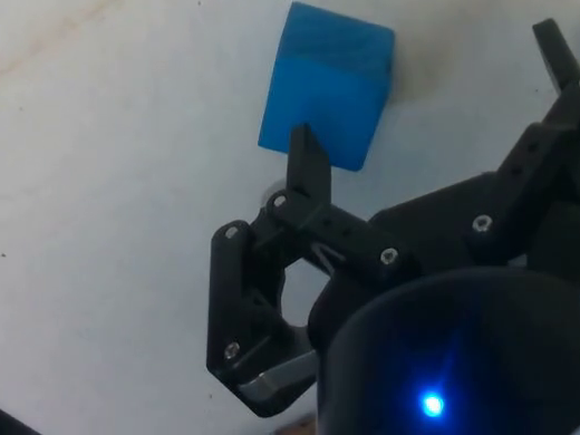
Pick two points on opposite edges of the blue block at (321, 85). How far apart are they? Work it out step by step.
Actual span: about 4.7 cm
Opposite edges: (274, 73), (385, 102)
Apparent span = sqrt((385 - 274)^2 + (102 - 73)^2) = 115 px
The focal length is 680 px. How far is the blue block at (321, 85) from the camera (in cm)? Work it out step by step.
Distance = focal length * actual span / apparent span = 680 * 4.7 / 115 = 27.8 cm
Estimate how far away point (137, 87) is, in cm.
35.0
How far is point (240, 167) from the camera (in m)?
0.377
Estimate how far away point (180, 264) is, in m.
0.432
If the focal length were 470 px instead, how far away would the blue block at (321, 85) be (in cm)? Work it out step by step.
Distance = focal length * actual span / apparent span = 470 * 4.7 / 115 = 19.2 cm
